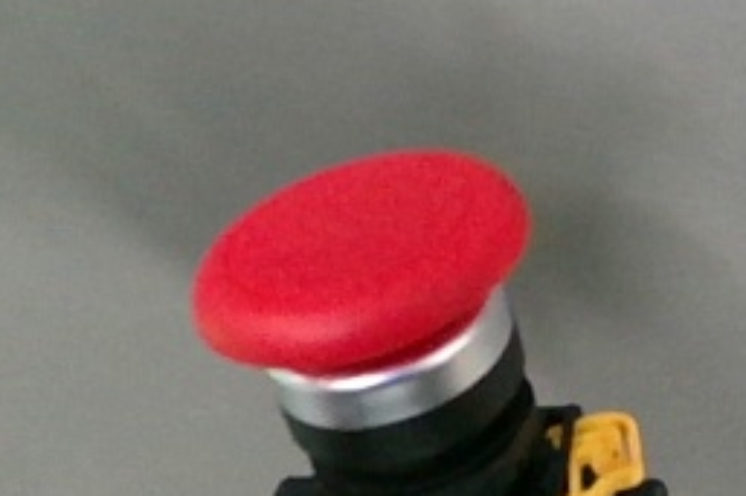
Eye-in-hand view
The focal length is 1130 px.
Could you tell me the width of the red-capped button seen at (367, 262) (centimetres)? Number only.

3.8

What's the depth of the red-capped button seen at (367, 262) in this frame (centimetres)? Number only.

12.4

